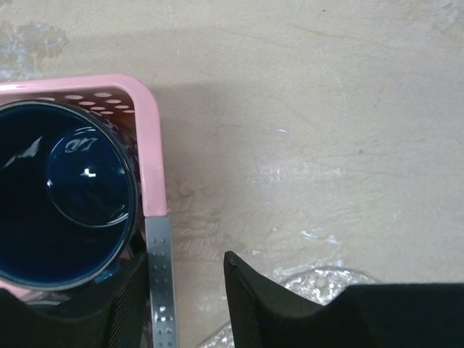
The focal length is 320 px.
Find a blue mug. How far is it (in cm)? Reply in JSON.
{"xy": [44, 199], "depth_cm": 20.0}
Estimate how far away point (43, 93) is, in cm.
14.5
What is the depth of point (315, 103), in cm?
21.3
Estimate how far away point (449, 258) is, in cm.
21.4
